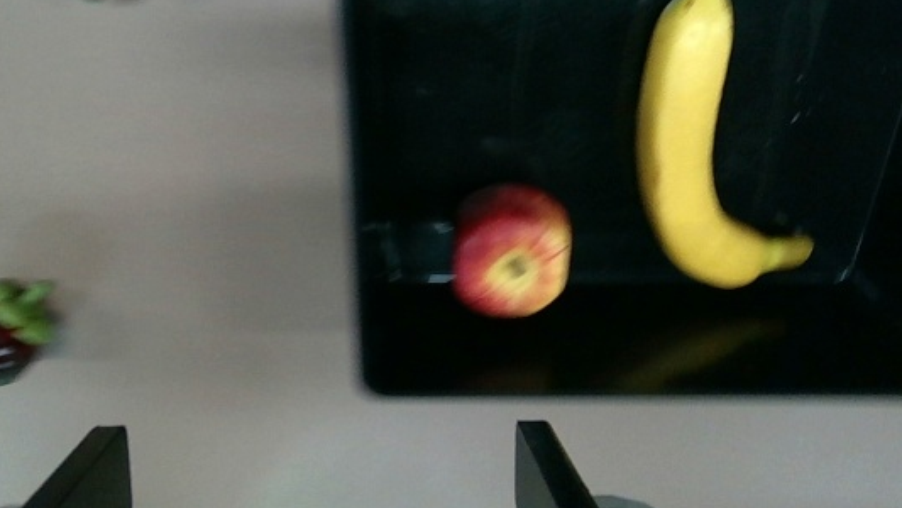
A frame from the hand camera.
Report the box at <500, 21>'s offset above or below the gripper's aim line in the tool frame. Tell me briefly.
It's 13.7 cm up.
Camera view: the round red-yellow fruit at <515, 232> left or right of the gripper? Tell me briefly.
Right, no doubt.
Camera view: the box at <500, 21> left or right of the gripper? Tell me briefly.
Right, no doubt.
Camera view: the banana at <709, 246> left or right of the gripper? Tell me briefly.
Right, no doubt.
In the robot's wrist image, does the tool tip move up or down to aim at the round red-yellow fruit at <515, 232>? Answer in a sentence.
Head up to aim at the round red-yellow fruit at <515, 232>.
